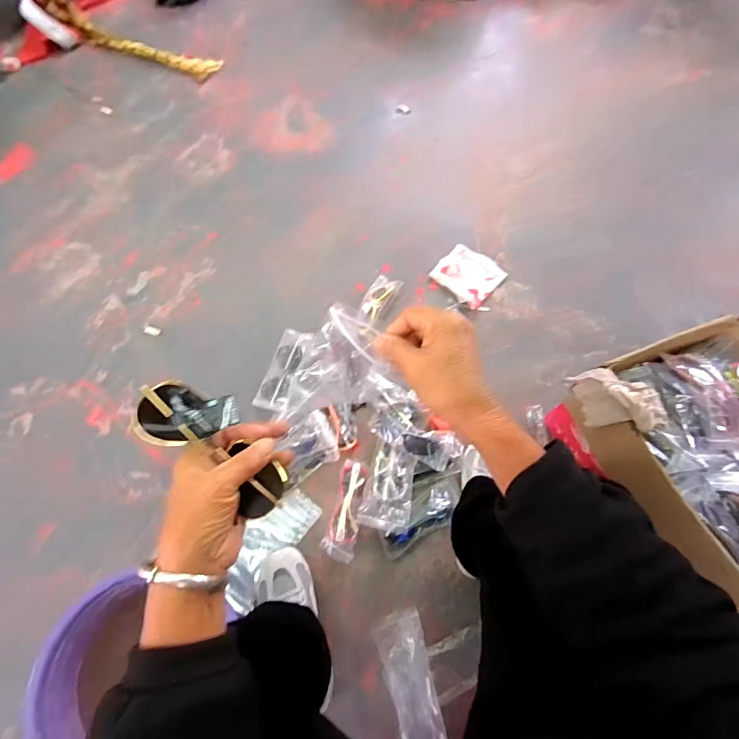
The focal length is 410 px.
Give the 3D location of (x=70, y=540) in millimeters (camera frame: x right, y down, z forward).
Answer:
(-546, 312, 741)

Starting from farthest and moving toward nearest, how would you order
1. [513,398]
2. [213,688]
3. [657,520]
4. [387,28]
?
[387,28] → [513,398] → [657,520] → [213,688]

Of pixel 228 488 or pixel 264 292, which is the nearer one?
pixel 228 488

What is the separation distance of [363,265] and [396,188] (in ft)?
0.947

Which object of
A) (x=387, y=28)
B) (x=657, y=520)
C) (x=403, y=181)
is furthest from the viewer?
(x=387, y=28)

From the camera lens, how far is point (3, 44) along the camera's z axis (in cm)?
137.3

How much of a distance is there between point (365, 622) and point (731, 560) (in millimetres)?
543

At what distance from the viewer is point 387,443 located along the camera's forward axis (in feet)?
2.625

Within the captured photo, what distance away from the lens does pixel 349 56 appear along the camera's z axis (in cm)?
135.9

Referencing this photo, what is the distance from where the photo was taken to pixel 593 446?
0.699 m

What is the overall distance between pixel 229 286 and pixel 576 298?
0.856 meters

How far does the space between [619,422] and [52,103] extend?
5.749 ft

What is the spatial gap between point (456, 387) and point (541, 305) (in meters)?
0.816

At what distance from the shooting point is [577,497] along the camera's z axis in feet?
0.917

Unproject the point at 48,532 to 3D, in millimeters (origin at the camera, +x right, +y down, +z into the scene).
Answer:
(-588, 298, 743)

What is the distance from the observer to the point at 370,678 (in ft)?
2.182

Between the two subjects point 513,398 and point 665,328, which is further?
point 665,328

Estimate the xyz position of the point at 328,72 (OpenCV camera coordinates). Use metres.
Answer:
(-0.134, -0.970, 1.327)

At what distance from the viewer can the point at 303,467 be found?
802 mm

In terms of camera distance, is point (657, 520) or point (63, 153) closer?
point (657, 520)

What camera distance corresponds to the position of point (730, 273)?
1230mm

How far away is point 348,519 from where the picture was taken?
2.447 feet

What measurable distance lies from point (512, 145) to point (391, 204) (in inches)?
16.30
